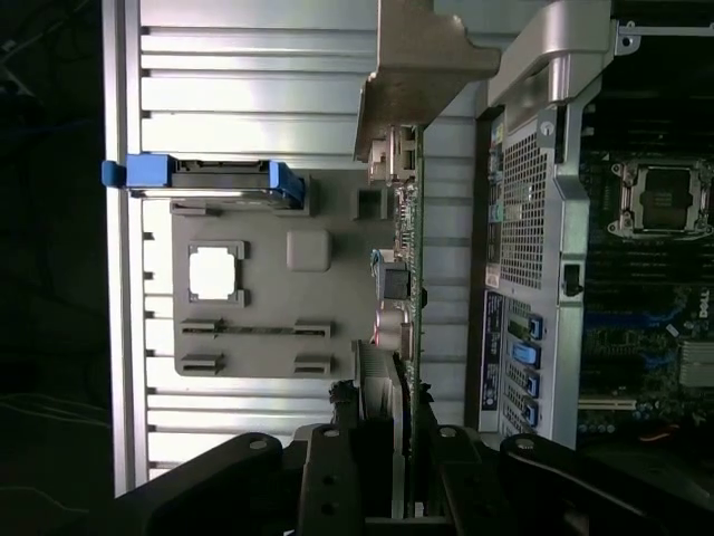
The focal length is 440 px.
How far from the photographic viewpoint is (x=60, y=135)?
4.102 ft

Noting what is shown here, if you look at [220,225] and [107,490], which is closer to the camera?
[220,225]

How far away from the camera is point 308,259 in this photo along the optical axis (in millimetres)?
295

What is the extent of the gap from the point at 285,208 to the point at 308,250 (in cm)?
10.8

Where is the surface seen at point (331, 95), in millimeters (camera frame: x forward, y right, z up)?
(427, -23, 174)

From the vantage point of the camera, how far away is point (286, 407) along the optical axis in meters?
0.453

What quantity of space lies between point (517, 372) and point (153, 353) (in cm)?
36.0

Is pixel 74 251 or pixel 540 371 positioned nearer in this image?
pixel 540 371

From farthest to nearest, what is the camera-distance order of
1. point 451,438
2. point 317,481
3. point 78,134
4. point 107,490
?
point 107,490, point 78,134, point 451,438, point 317,481

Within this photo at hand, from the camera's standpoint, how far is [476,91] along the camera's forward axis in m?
0.415

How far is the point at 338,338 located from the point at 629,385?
11.49 inches

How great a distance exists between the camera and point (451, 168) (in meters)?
0.431

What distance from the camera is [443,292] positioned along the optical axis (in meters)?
0.442

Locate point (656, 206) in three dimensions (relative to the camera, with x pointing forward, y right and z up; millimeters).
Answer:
(413, 286, 64)

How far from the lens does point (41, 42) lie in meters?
1.248

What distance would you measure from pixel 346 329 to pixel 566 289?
0.737ft

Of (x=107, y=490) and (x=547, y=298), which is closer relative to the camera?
(x=547, y=298)

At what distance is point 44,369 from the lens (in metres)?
1.314

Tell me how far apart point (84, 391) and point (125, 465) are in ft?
3.432

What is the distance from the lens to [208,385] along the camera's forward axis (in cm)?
45.4

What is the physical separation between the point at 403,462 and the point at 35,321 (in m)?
1.531

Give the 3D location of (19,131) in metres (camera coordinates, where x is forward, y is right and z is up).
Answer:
(1.256, -0.973, 0.412)

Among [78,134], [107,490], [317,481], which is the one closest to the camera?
[317,481]
